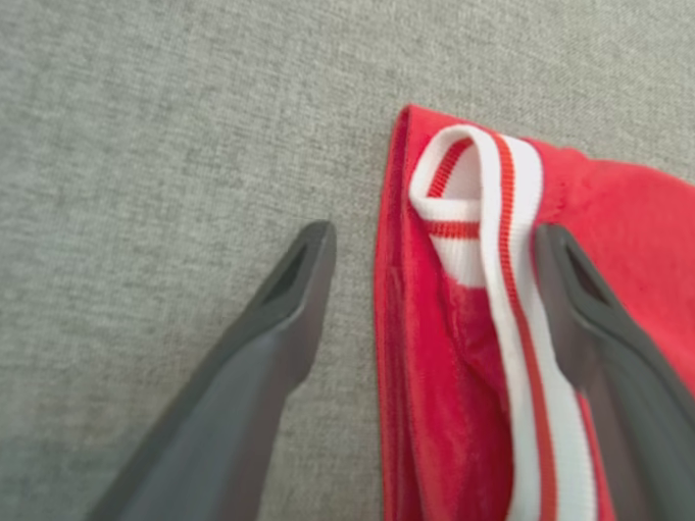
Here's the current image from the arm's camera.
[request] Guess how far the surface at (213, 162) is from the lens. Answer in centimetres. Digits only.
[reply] 9.2
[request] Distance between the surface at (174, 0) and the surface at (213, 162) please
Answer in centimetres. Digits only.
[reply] 3.3
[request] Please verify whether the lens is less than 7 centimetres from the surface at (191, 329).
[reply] No.
